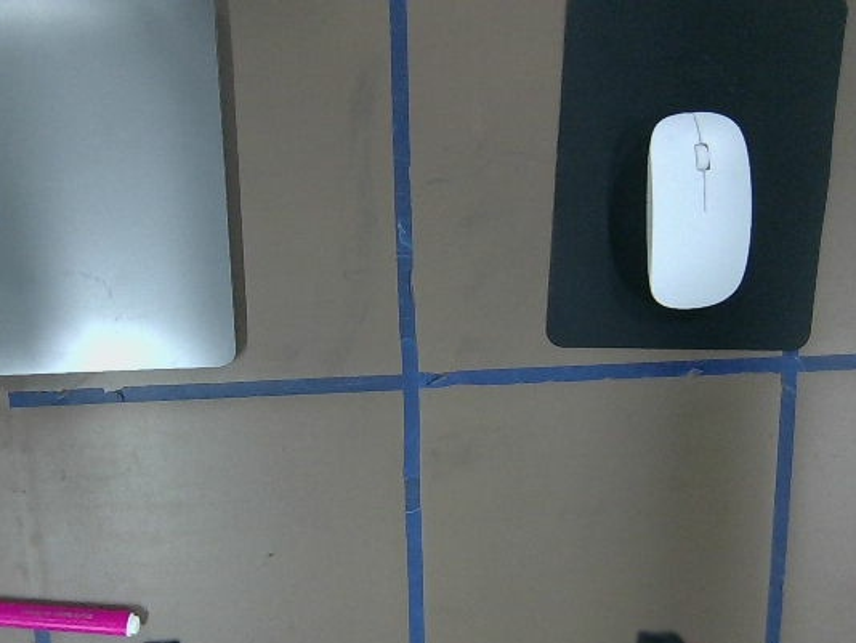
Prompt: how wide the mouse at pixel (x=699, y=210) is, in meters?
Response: 0.060 meters

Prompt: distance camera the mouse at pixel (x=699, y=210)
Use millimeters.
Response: 423 millimeters

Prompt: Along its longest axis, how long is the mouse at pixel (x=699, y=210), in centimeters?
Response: 11.2 centimeters

